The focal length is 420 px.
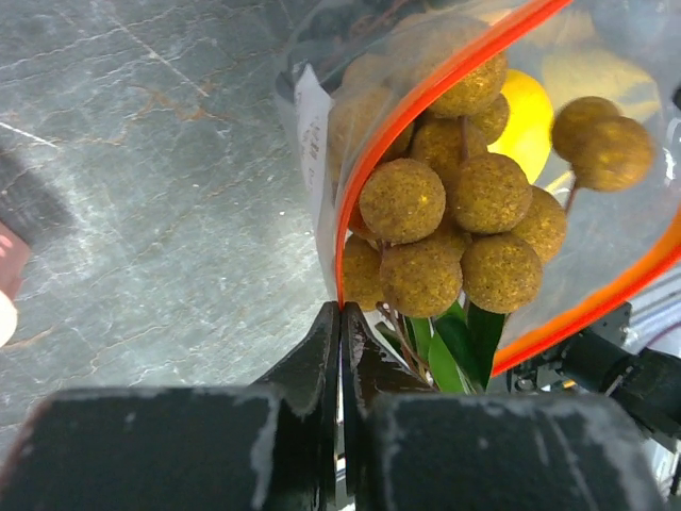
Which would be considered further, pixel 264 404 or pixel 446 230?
pixel 446 230

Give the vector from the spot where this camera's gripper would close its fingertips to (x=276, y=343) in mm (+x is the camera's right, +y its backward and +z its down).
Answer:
(-56, -192, 53)

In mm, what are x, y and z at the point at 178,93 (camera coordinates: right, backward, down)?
(-103, -252, -99)

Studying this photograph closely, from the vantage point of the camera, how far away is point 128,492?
2.9 cm

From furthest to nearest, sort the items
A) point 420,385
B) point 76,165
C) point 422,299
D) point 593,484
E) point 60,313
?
point 60,313
point 76,165
point 422,299
point 420,385
point 593,484

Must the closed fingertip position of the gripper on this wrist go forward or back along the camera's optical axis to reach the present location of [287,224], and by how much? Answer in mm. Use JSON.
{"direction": "forward", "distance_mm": 161}

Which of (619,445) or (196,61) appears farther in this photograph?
(196,61)

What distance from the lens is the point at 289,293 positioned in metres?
0.33

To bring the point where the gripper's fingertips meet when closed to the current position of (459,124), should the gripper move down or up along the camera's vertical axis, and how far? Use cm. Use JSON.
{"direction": "up", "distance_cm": 6.0}

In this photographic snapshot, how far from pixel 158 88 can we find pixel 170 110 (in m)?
0.01

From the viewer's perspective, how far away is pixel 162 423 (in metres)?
0.03

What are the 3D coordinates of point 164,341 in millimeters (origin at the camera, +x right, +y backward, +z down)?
(-133, -302, 63)

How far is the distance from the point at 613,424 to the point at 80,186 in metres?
0.29

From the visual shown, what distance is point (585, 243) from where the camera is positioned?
46.2cm

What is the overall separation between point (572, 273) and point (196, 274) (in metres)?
0.41

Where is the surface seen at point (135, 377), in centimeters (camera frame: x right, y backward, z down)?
(-15.5, -30.2, 9.0)

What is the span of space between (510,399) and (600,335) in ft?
1.94

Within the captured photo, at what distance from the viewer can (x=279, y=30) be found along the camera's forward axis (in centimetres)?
26.3

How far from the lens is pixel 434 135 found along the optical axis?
0.13 m

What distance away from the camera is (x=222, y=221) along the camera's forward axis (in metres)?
0.29

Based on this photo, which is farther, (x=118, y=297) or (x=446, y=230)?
(x=118, y=297)

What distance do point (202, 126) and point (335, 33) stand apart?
0.11 m

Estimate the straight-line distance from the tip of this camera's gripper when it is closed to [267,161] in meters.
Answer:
0.17

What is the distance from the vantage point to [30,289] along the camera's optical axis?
0.835ft

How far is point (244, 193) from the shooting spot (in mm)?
289

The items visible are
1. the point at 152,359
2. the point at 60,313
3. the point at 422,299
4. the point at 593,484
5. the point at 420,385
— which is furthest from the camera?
the point at 152,359
